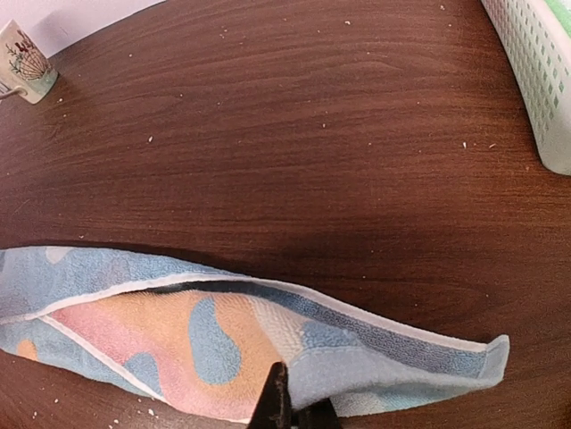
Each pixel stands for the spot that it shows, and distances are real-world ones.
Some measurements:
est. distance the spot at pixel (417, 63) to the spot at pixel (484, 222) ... 0.15 m
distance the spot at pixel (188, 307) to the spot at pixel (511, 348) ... 0.20 m
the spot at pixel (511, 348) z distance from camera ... 0.14 m
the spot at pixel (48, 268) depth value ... 0.21 m
